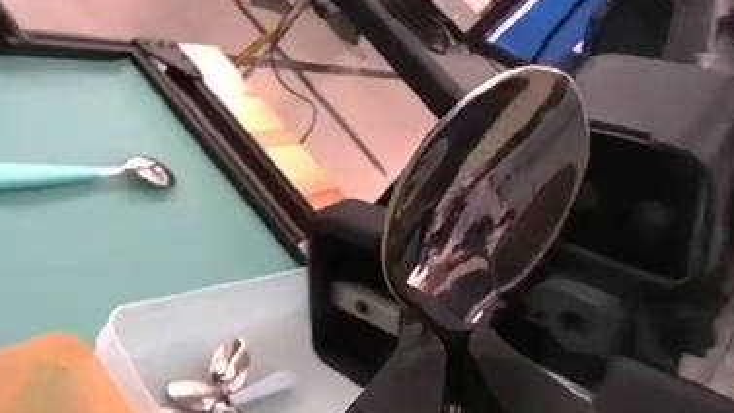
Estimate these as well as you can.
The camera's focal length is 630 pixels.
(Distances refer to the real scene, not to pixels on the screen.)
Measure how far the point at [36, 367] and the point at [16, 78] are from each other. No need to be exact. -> ~33 centimetres
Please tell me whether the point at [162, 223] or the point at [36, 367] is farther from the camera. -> The point at [162, 223].
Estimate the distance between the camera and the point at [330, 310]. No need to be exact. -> That's 21 centimetres.
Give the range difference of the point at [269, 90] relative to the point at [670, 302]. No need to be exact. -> The gap is 284 centimetres.
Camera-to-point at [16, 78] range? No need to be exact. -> Roughly 57 centimetres.
